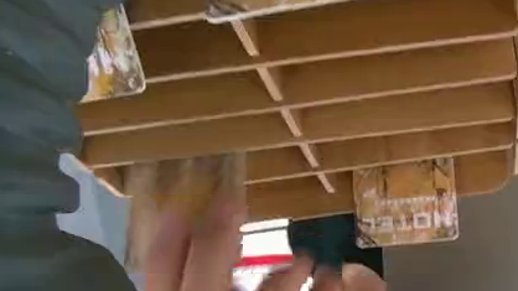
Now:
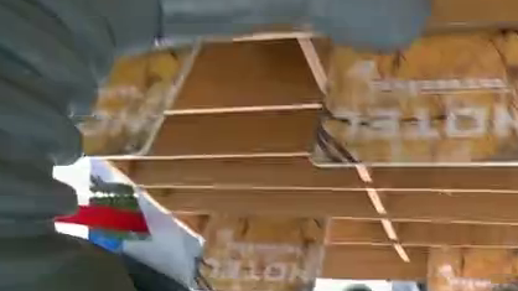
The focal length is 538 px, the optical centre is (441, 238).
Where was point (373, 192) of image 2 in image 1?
[285, 111]
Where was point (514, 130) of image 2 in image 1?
out of view
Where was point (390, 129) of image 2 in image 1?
out of view
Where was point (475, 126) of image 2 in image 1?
out of view
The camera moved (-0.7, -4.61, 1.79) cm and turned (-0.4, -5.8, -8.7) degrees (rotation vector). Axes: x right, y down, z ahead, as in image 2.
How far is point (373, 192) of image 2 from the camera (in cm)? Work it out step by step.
In image 1: (285, 111)
Lens distortion: small
Corrected for the turn = (285, 111) rotated by (0.4, 5.8, 8.7) degrees = (363, 92)
Disparity in y = 92 - 192 = -100 px
Pixels from centre = 92 - 238 = -146 px
Depth = (focal length * move down - pixels from centre * move ahead) / disparity = (538 * (-4.61) - (-146) * 1.79) / (-100) = (-2480.18 - (-261.34)) / (-100) = -2218.84 / (-100) = 22.2 cm
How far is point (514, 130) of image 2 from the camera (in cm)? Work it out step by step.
In image 1: out of view, so can't triangulate
Estimated depth: about 11.8 cm
